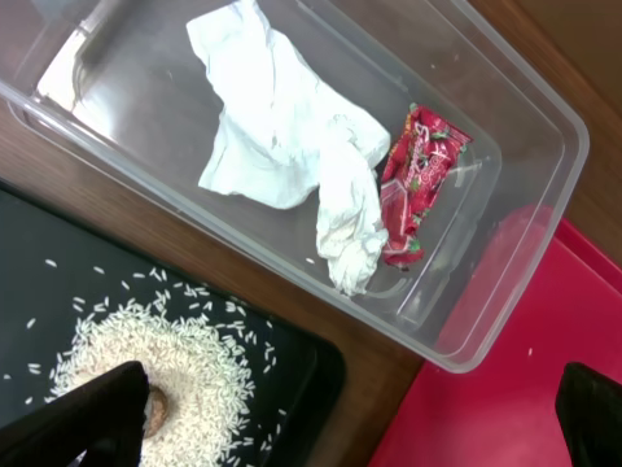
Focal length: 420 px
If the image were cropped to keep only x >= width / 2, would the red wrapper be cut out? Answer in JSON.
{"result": "no"}
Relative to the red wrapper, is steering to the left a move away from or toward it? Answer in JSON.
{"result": "away from"}
